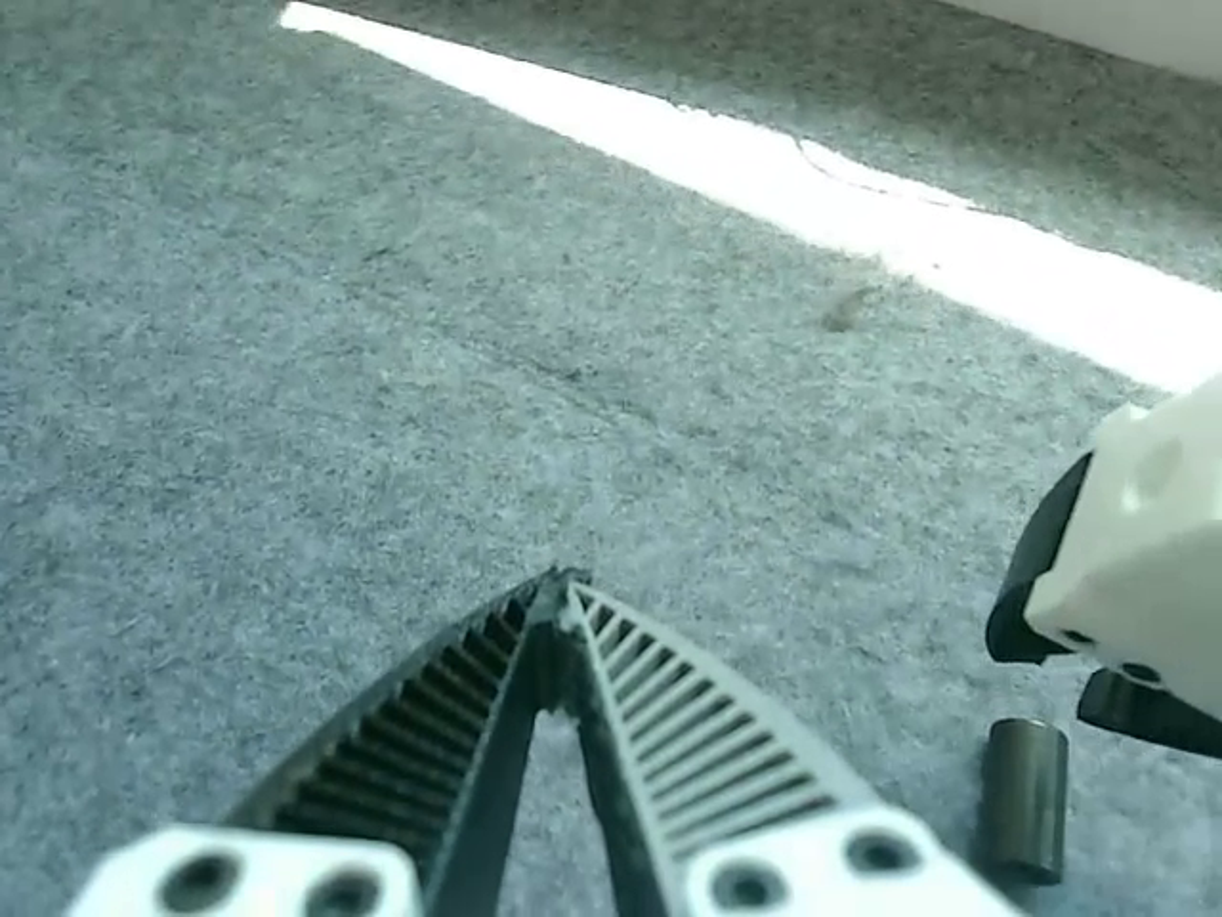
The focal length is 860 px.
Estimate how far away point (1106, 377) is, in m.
0.289
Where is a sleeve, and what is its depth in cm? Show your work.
Pixel: (1024, 799)
Edge pixels: (1019, 880), (1029, 720)
Span in the image = sqrt((1029 - 1019)^2 + (880 - 720)^2) = 160 px
Real span ≈ 3.6 cm
Distance from the camera = focal length * real span / span in the image = 860 * 3.6 / 160 = 19.4 cm
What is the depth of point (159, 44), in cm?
37.0
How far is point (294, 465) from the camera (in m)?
0.257
